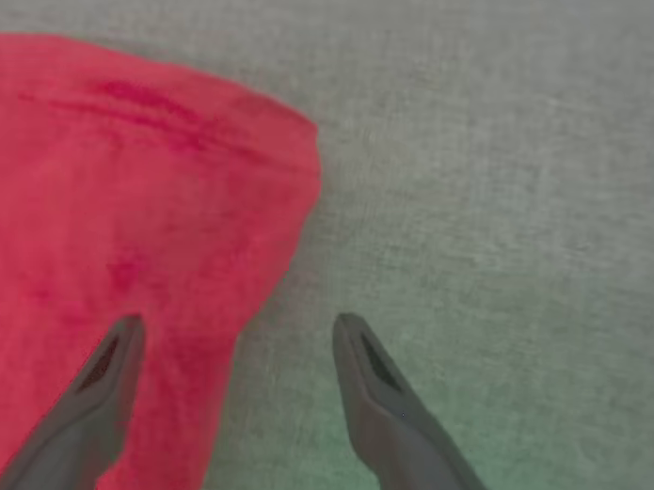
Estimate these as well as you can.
| camera-to-spot at pixel column 553, row 252 distance (inches) | 5.3 |
| the spot at pixel column 527, row 475 depth from viewpoint (inches) | 4.9 |
| the spot at pixel column 527, row 475 distance from the spot at pixel column 624, row 231 (inches) | 2.6 |
| estimated depth of the spot at pixel column 581, row 204 (inches) | 5.4 |
| the spot at pixel column 624, row 231 distance from viewpoint (inches) | 5.4 |
